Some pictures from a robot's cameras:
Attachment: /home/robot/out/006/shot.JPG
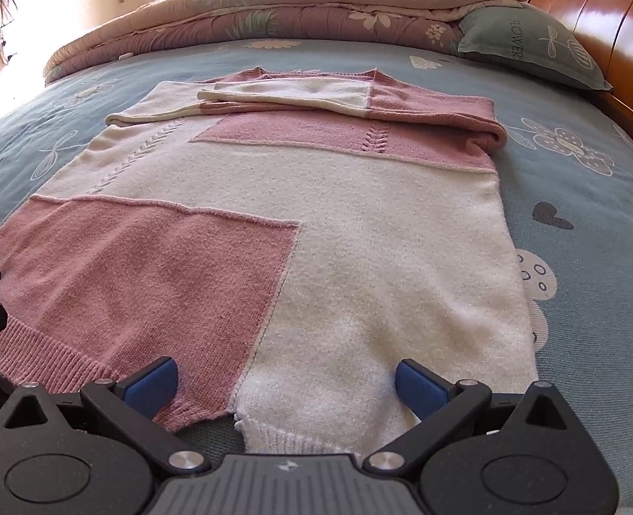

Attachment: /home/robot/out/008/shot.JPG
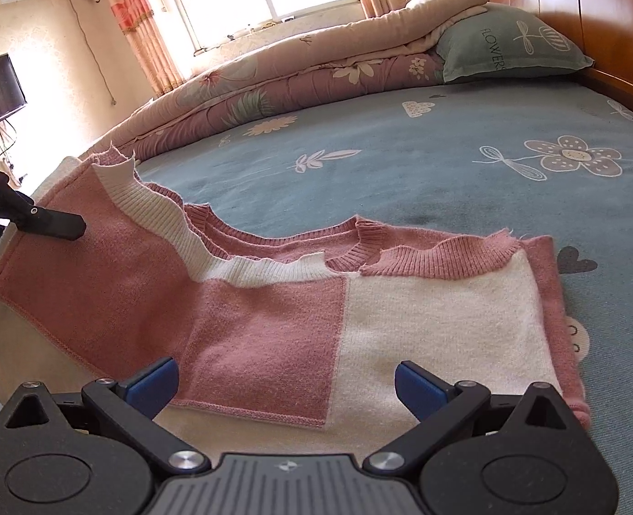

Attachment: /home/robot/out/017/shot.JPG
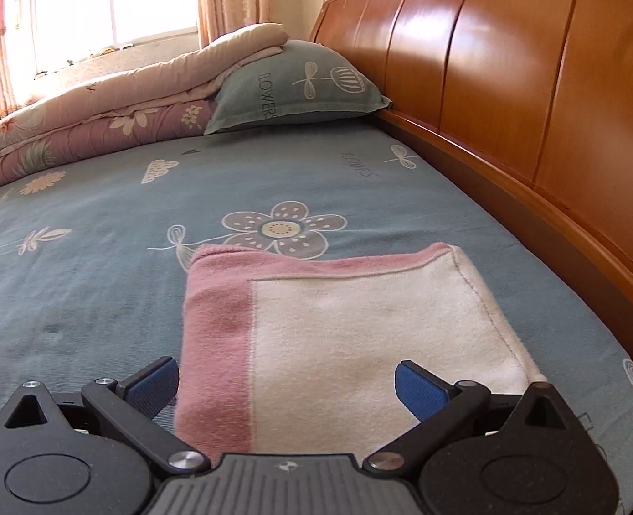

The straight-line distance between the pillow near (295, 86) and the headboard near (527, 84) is 53cm.
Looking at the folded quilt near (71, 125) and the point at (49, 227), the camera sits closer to the point at (49, 227).
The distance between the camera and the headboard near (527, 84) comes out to 37cm.
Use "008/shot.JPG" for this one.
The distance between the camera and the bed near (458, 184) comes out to 38cm.
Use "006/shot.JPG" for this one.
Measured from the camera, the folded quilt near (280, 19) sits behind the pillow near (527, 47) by 22cm.
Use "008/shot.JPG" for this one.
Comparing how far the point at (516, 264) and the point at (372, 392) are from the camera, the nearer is the point at (372, 392).
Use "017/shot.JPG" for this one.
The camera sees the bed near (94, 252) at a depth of 39cm.
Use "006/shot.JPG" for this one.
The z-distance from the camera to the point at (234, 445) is 12cm.
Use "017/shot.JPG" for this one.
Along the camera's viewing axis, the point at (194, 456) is 6cm out.
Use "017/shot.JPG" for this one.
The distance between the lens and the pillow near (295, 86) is 74cm.
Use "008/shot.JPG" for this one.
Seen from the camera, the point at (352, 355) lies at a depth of 22cm.
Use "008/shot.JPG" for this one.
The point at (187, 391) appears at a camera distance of 22cm.
